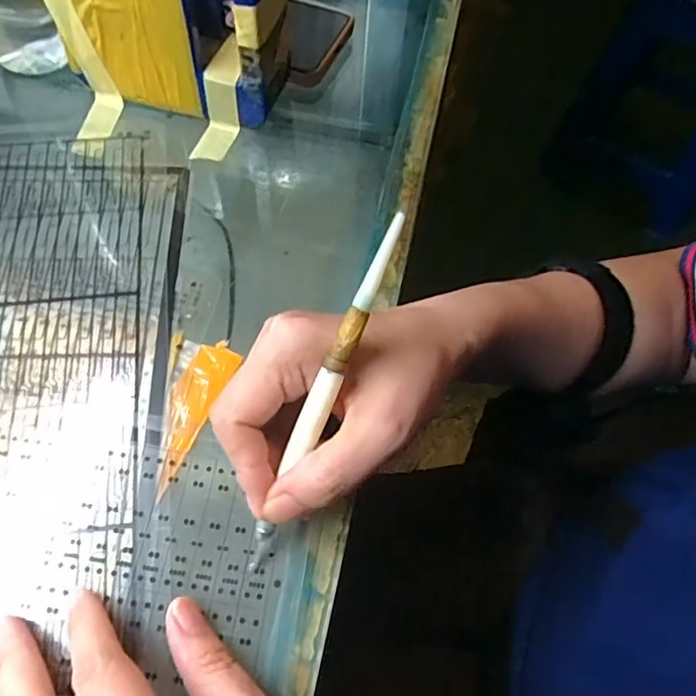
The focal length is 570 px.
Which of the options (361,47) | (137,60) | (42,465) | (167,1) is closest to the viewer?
(42,465)

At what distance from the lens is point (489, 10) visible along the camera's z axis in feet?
4.149

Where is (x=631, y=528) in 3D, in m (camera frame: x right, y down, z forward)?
(0.190, 0.122, 0.386)

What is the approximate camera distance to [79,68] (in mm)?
371

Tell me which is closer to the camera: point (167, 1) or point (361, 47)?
point (167, 1)

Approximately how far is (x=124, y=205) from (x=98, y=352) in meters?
0.100

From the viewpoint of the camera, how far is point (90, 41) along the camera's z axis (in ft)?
1.151

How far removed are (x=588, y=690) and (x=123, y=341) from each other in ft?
1.159

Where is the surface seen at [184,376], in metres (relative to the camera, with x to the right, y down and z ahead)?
(-0.080, 0.014, 0.274)

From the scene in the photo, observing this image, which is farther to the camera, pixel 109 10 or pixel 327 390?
pixel 109 10

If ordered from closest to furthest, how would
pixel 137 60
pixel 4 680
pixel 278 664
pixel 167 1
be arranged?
pixel 4 680 < pixel 278 664 < pixel 167 1 < pixel 137 60

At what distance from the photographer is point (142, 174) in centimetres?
34.8

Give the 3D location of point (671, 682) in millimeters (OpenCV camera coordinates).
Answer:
(196, 203, 342)

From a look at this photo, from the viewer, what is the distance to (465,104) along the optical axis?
147.1 centimetres

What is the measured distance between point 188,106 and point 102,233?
10.9 centimetres

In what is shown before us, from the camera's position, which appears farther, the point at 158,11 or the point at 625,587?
the point at 625,587

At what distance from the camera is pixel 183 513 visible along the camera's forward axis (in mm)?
241

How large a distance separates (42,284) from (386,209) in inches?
7.66

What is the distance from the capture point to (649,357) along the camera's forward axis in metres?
0.331

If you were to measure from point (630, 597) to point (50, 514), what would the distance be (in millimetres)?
352

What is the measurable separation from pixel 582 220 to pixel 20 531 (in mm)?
1622

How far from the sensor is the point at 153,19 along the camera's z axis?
32.8cm

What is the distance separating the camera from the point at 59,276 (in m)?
0.301
